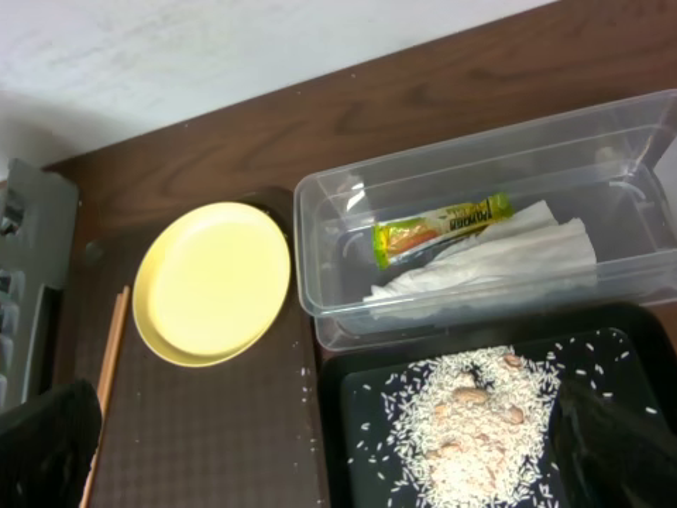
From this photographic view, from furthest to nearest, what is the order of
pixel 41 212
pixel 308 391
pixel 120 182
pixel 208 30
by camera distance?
pixel 120 182 → pixel 41 212 → pixel 208 30 → pixel 308 391

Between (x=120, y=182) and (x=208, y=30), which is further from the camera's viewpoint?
(x=120, y=182)

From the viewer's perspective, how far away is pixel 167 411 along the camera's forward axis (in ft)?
1.492

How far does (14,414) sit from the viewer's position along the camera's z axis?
7.2 cm

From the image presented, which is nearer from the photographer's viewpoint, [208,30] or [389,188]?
[389,188]

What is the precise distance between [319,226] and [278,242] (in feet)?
0.276

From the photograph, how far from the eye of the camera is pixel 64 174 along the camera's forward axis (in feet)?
2.105

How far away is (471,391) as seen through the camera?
0.391 m

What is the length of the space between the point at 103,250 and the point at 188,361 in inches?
8.13

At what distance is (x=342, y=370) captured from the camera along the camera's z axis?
425mm

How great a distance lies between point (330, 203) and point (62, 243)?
373 millimetres

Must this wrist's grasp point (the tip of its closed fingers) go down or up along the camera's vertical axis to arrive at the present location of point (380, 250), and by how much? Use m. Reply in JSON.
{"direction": "up", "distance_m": 0.038}

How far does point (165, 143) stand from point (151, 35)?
0.146m

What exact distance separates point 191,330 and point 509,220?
339mm

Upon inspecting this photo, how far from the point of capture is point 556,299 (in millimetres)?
386

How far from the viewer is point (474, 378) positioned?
1.296 feet

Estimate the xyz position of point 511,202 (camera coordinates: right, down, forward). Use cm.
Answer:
(16.3, -4.9, 43.8)

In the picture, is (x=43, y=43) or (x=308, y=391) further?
(x=43, y=43)

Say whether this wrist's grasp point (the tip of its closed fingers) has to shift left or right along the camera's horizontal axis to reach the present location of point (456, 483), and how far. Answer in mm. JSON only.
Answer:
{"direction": "right", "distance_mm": 97}

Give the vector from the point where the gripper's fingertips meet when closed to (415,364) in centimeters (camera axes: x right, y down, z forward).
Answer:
(7.3, 6.5, 31.8)

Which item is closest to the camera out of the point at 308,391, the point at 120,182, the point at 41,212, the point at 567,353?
the point at 567,353

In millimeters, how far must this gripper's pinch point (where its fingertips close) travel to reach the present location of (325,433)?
329

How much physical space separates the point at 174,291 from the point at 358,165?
258 mm

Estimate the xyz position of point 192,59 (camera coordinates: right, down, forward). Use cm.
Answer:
(-17.5, -23.3, 53.9)

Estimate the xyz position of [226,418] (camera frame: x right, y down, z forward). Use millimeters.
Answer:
(-108, 158, 437)

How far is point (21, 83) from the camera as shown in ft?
1.742

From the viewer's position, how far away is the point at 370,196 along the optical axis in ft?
1.424
